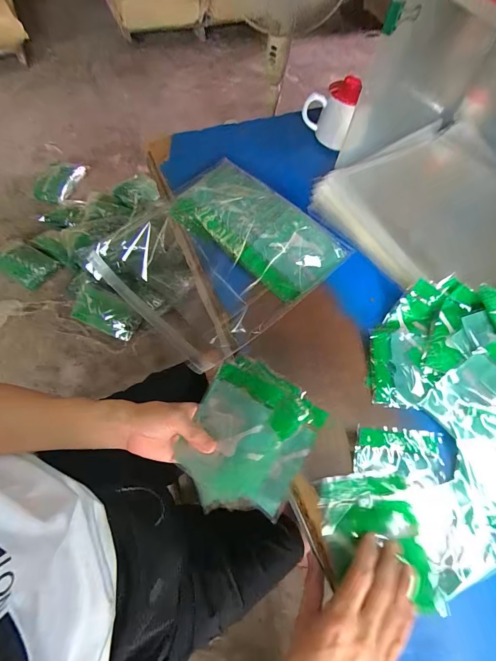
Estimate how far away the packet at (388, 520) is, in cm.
36.0
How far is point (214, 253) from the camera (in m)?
0.496
